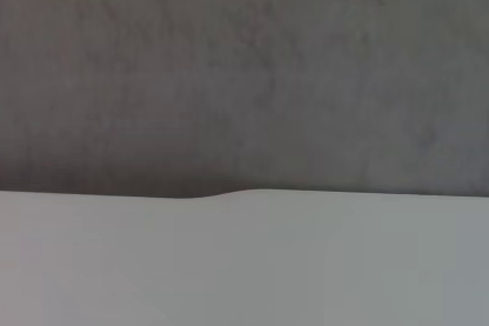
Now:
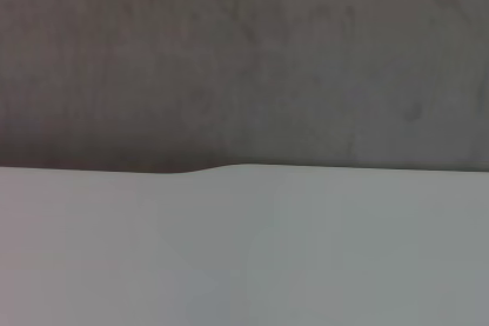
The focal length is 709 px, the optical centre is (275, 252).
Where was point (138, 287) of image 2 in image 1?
[155, 310]
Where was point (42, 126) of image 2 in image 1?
[60, 151]
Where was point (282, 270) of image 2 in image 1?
[299, 293]
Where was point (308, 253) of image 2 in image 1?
[324, 277]
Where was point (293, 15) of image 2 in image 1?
[308, 43]
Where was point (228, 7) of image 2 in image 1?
[245, 35]
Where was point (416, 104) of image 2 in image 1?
[430, 130]
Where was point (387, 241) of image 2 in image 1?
[402, 265]
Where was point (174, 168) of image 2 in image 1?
[189, 193]
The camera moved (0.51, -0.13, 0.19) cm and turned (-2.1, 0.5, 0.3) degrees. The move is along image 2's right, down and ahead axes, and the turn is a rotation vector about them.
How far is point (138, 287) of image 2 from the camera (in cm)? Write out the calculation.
Match in image 1: (155, 310)
Lens distortion: small
Without the rotation = (155, 310) rotated by (2.1, -0.5, -0.3) degrees = (149, 285)
Disparity in x = 149 - 138 = 11 px
Pixels from centre = 149 - 275 = -126 px
Depth = (focal length · move right - pixels from centre · move ahead) / disparity = (709 · 0.51 - (-126) · 0.19) / 11 = (361.59 - (-23.94)) / 11 = 385.53 / 11 = 35.0 cm
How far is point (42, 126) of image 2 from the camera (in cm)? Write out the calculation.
Match in image 1: (60, 151)
Lens distortion: small
Without the rotation = (60, 151) rotated by (2.1, -0.5, -0.3) degrees = (51, 125)
Disparity in x = 51 - 42 = 9 px, too small to triangulate
Depth ≈ 50.3 cm
